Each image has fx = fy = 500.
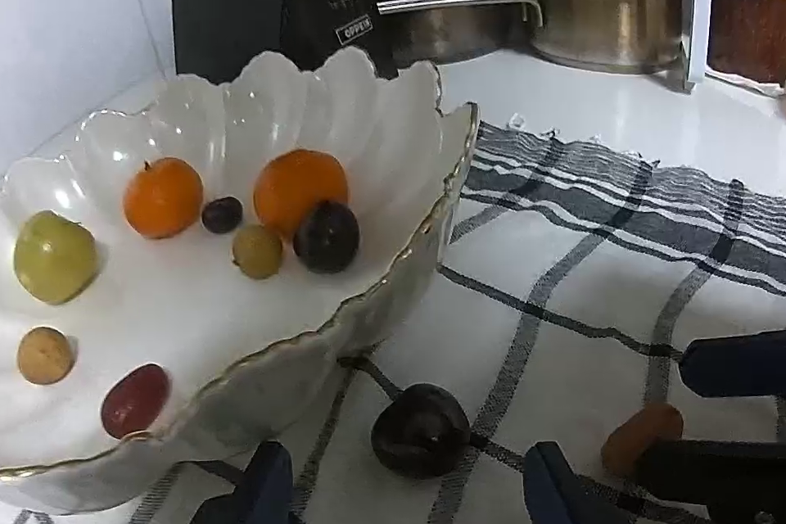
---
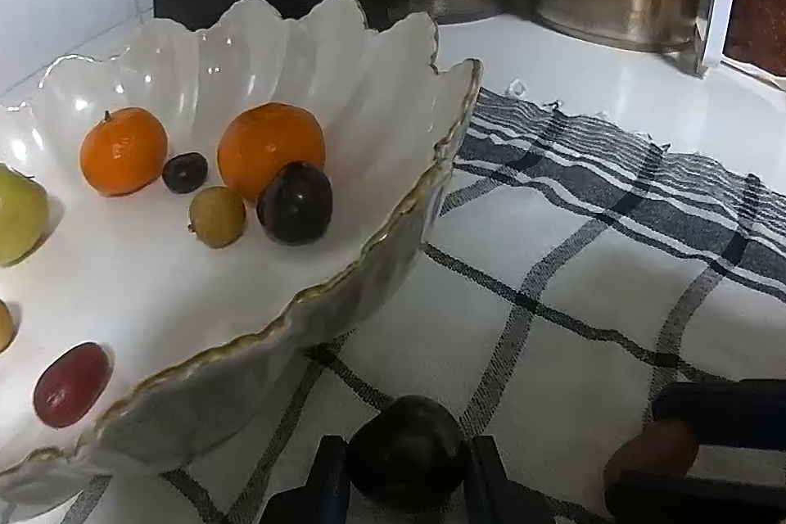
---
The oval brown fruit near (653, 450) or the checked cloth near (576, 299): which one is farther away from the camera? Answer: the checked cloth
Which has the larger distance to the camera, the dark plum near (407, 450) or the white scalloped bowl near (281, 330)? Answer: the dark plum
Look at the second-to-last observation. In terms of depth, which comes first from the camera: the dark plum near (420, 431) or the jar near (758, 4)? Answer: the dark plum
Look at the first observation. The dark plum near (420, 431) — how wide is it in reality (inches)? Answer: 1.1 inches
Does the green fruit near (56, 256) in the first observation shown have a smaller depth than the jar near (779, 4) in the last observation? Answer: yep
